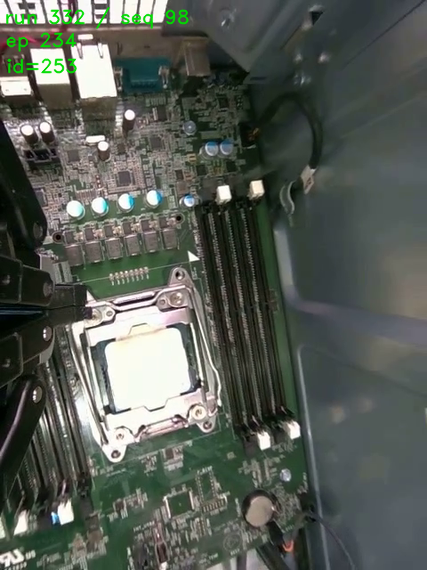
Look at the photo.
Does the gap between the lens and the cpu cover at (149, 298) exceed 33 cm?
No
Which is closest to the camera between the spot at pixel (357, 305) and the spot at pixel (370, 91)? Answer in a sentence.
The spot at pixel (370, 91) is nearer the lens.
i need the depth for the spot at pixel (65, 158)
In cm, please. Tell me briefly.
Around 18.4 cm.
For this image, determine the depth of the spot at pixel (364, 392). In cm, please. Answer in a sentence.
It's about 16.9 cm away.
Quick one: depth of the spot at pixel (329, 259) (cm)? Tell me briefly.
About 17.9 cm.
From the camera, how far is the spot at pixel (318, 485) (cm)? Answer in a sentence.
It's 23.4 cm away.
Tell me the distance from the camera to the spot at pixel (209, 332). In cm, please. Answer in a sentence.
It's 21.2 cm away.
